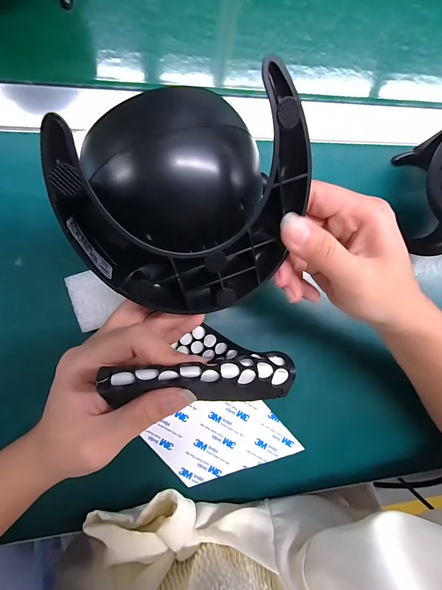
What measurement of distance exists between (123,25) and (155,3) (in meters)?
0.04

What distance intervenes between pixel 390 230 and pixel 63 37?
14.39 inches

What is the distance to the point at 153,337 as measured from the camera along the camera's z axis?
0.468 ft

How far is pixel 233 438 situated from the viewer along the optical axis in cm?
25.5

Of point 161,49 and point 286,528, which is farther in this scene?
point 161,49

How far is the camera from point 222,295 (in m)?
0.15

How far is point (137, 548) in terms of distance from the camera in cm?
19.5

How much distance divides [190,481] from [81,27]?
17.83 inches

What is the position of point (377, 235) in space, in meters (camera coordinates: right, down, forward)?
(0.083, -0.032, 0.146)

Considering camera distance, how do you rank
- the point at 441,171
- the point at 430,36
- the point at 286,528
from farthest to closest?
the point at 430,36
the point at 441,171
the point at 286,528

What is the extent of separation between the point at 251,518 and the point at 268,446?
0.183 feet

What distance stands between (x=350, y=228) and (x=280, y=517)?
23.2 cm

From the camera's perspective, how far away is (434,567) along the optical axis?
0.16m

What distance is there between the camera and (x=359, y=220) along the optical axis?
149mm

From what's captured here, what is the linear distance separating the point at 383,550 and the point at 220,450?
5.17 inches

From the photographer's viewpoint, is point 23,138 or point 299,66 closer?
point 23,138

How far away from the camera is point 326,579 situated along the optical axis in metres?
0.17

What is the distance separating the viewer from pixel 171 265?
0.14 meters

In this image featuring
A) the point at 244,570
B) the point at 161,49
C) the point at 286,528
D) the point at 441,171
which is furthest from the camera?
the point at 161,49

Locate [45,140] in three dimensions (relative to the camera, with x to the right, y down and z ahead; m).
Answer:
(-0.063, -0.056, 0.099)

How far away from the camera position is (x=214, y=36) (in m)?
0.27

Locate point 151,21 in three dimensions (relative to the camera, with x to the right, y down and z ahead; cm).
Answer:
(-6.7, -26.3, 26.4)
